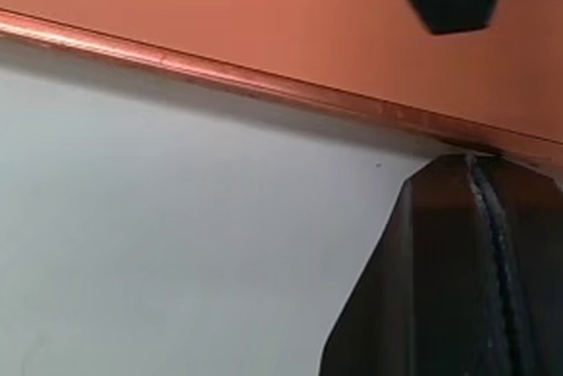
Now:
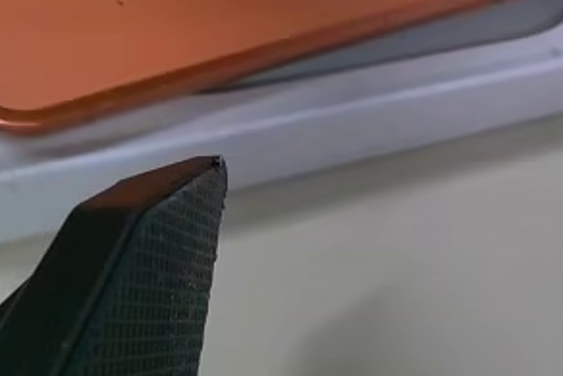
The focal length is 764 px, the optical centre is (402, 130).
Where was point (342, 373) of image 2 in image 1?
out of view
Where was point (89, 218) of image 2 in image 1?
on the gripper
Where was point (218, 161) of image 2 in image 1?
on the gripper
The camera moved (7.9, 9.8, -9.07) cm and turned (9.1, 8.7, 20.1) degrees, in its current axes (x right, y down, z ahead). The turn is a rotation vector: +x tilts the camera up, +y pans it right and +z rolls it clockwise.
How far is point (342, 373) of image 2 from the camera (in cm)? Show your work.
Match in image 1: out of view, so can't triangulate
Depth by eye ≈ 13.2 cm
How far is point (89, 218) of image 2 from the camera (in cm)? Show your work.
Match in image 1: it moves with the camera, so can't triangulate
Depth by eye ≈ 7.3 cm
